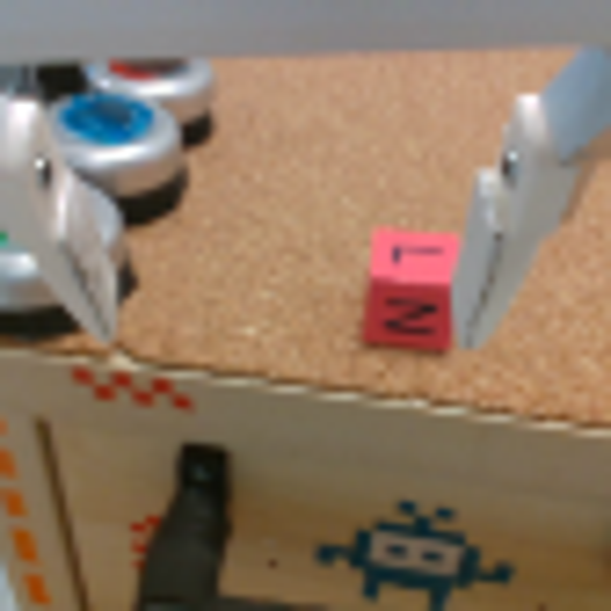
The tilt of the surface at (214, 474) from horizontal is 58°.
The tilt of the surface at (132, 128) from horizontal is 25°.
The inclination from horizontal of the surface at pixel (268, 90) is 0°.
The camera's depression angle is 39°.
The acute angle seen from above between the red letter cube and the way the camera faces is 3°.
